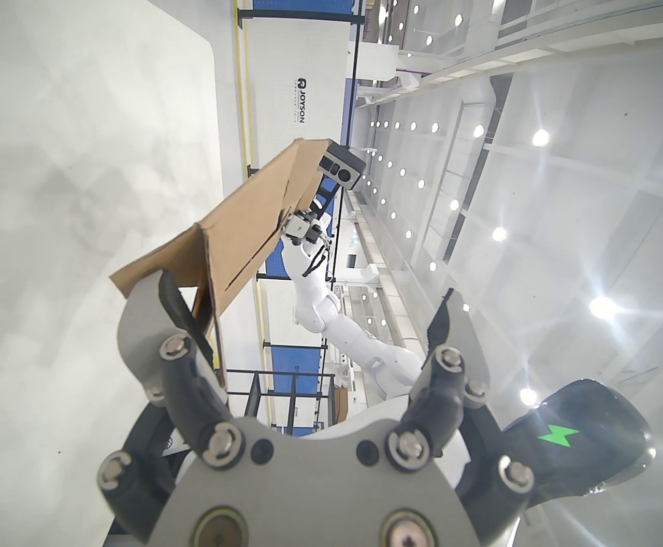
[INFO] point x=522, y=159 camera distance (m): 3.2
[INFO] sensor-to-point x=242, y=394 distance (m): 3.0
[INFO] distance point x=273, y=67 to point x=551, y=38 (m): 3.0
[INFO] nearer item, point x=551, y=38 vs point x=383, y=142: point x=551, y=38
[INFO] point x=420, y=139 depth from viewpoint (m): 5.4
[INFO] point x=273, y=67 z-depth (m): 2.4
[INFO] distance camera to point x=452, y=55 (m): 4.0
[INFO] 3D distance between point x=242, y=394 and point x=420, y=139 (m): 6.1
